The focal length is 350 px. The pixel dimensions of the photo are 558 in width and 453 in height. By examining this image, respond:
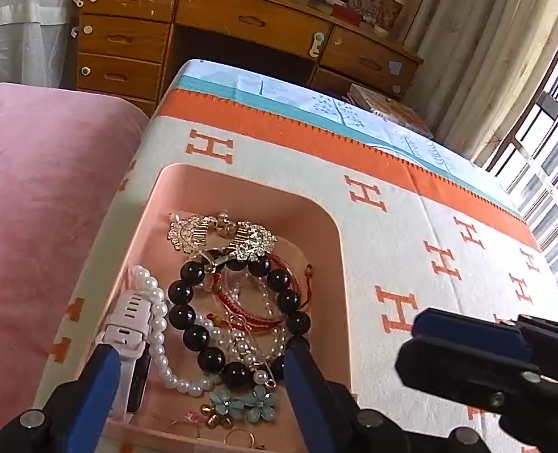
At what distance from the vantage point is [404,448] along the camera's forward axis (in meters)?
0.063

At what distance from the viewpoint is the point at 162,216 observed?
248 millimetres

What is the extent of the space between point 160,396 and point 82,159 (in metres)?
0.418

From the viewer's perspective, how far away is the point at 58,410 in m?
0.062

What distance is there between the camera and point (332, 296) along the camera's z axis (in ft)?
0.724

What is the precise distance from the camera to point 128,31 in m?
1.006

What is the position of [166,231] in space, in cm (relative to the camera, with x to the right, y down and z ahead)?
(-8.0, 0.3, 24.0)

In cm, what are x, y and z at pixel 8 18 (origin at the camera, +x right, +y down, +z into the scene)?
(-88.1, -78.3, 78.3)

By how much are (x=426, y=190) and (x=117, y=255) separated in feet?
1.324

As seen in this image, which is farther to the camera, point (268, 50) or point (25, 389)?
point (268, 50)

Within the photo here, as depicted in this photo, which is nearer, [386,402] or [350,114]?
[386,402]

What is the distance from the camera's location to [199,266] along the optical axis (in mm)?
204

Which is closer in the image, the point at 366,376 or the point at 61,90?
the point at 366,376

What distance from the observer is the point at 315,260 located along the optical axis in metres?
0.264

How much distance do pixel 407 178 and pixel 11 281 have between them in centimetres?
51.3

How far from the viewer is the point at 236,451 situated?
0.134 m

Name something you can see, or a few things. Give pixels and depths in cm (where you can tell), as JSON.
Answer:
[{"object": "black bead bracelet", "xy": [206, 318]}, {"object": "pink tray", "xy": [338, 296], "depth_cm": 21.5}, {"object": "orange-and-cream H-pattern blanket", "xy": [439, 262], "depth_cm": 35.7}, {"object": "white watch strap", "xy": [130, 318]}]

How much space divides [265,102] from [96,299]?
0.362 metres
